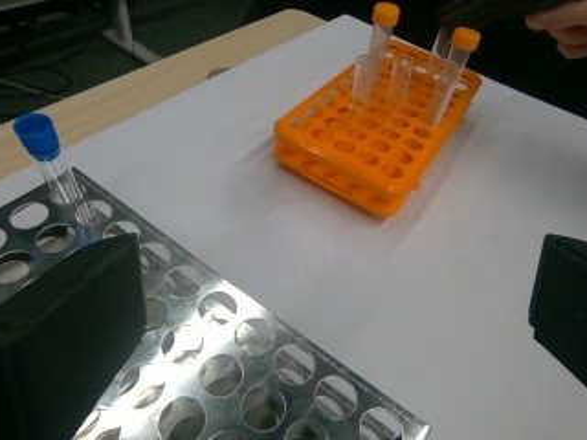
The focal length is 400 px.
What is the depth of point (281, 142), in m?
0.342
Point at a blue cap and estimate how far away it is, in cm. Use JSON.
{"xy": [33, 129], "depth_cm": 18.7}
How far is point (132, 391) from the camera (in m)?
0.166
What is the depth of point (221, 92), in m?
0.442
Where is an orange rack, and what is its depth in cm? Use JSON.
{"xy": [364, 151], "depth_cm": 33.2}
